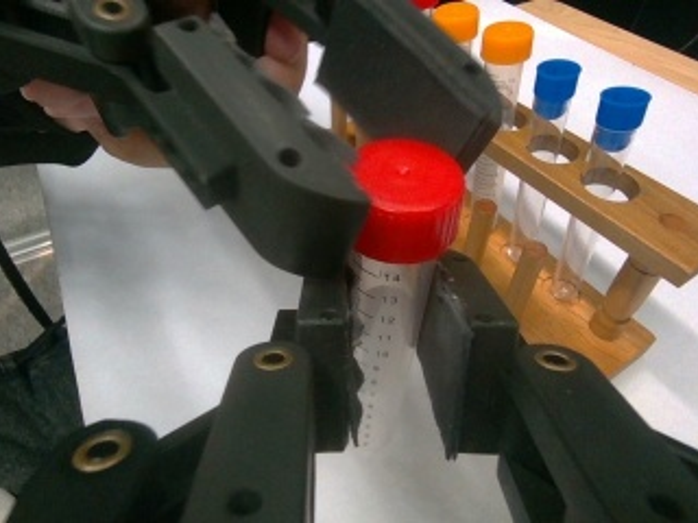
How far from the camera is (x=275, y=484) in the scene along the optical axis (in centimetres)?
4.9

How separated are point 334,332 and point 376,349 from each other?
20mm

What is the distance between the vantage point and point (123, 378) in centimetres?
23.5

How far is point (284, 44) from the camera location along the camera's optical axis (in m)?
0.135

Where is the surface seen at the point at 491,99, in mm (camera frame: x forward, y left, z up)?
(83, -25, 28)

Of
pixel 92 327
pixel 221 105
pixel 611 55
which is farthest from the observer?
pixel 611 55

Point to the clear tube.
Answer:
(380, 349)

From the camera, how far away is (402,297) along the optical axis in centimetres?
7.6

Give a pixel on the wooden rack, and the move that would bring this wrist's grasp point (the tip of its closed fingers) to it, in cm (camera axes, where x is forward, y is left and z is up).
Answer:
(631,229), offset (6.5, -9.8, 1.8)

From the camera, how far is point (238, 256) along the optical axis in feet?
0.944

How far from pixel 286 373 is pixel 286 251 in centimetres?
2.2

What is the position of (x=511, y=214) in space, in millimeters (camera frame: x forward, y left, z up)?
(306, -104, 30)

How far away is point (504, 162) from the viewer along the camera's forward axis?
215mm

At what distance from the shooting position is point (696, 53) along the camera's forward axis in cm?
130.4

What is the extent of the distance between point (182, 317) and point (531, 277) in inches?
7.06

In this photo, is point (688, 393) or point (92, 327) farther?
point (92, 327)

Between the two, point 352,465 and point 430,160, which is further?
point 352,465

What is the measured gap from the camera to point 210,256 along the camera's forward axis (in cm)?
28.8

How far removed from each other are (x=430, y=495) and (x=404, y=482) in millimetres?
12
